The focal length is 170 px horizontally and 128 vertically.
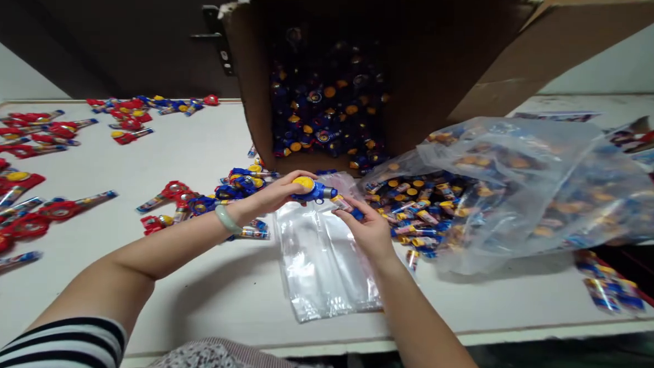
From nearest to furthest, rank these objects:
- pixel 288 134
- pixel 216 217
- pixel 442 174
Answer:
pixel 216 217 < pixel 442 174 < pixel 288 134

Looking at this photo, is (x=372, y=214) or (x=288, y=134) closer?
(x=372, y=214)

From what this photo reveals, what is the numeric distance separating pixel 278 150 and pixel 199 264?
468mm

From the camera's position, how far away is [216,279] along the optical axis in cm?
34.7

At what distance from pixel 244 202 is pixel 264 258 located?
220mm

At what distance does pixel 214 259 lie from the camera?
14.43 inches

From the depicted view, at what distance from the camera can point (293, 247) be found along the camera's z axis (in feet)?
1.33

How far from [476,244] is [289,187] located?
0.39 m

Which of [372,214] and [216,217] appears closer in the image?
[216,217]

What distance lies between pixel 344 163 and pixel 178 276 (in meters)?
0.59

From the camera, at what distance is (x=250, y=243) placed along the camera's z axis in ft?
1.33

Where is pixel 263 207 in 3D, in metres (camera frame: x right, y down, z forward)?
(-0.105, 0.050, 0.272)

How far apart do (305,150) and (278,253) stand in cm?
43.9

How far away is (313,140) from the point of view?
570 mm

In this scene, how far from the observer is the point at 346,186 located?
52.8 centimetres

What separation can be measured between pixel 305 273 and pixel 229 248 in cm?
19.0

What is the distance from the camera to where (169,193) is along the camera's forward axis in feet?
1.40

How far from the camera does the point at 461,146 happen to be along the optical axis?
0.37 metres

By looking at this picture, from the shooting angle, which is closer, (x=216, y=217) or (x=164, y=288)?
(x=216, y=217)

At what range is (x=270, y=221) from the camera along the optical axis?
0.45m

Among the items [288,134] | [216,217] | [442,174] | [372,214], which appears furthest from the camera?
[288,134]

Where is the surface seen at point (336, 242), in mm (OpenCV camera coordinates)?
(19, 185, 439)

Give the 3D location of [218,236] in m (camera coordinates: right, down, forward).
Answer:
(-0.165, 0.105, 0.245)
